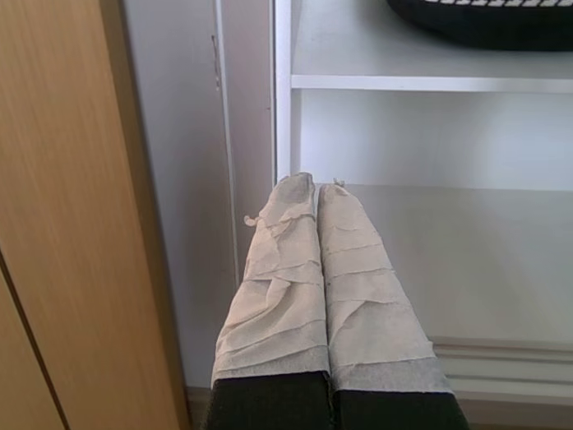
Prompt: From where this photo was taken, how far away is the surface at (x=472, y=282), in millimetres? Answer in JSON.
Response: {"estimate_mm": 1014}

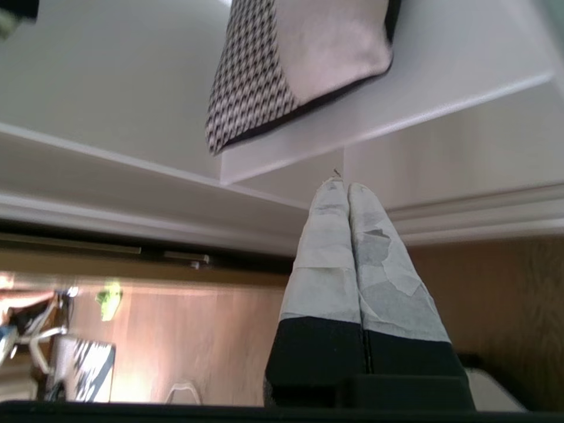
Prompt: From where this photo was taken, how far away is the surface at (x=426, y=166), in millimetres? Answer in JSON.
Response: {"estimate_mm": 997}

